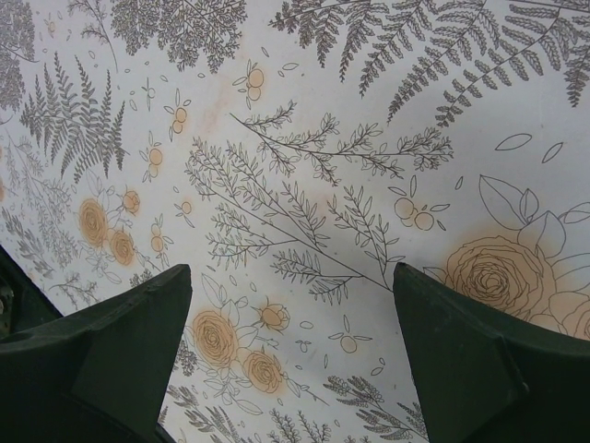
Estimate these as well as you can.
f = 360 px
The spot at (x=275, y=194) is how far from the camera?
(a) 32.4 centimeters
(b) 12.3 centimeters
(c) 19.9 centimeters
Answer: (c)
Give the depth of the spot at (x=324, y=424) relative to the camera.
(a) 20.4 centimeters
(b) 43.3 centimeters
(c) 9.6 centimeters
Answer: (a)
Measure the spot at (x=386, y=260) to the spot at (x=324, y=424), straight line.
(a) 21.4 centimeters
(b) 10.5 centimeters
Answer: (b)
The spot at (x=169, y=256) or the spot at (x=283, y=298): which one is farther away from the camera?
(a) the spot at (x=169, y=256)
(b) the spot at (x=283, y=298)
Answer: (a)
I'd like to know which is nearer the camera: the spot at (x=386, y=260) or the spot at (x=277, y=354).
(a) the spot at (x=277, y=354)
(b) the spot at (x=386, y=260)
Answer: (b)
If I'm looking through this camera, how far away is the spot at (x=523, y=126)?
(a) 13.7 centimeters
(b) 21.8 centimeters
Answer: (a)
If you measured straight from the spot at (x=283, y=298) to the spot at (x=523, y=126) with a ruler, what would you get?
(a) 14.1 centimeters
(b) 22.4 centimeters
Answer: (a)
